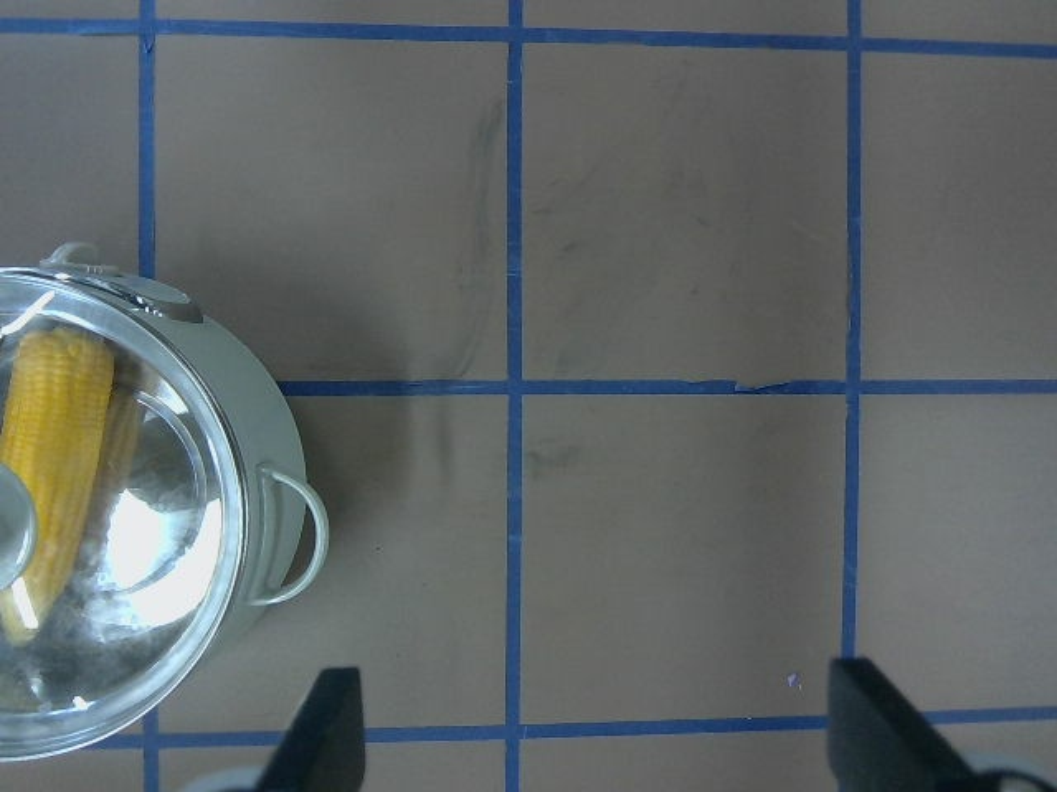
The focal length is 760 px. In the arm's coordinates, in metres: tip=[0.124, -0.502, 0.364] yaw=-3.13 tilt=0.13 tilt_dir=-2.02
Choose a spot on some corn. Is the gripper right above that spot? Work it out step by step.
Corn: pixel (52, 461)
Spot straight below the gripper: (522, 491)
Gap right in the image: about -0.260 m
Gap up in the image: about 0.032 m
Image right, in the arm's axes = (cos(yaw), sin(yaw)) = (cos(-3.13), sin(-3.13)) = (-1.000, -0.012)
Image up, in the arm's axes = (-sin(yaw), cos(yaw)) = (0.012, -1.000)
Move = gap right * image right + gap up * image up = -0.260 * (-1.000, -0.012) + 0.032 * (0.012, -1.000) = (0.260, -0.029) m
Goal = tip + move = (0.124, -0.502) + (0.260, -0.029) = (0.384, -0.531) m
Length of the move = sqrt(0.260^2 + (-0.029)^2) = 0.262 m
Lined up (within 0.02 m)? 0.262 >= 0.02, so no
